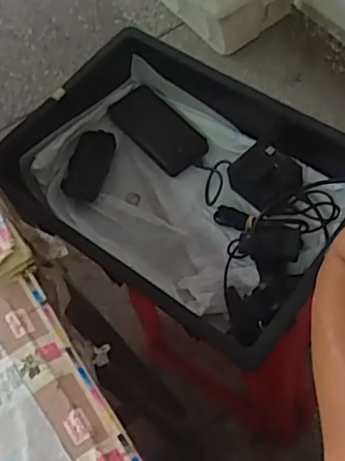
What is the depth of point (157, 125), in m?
0.839
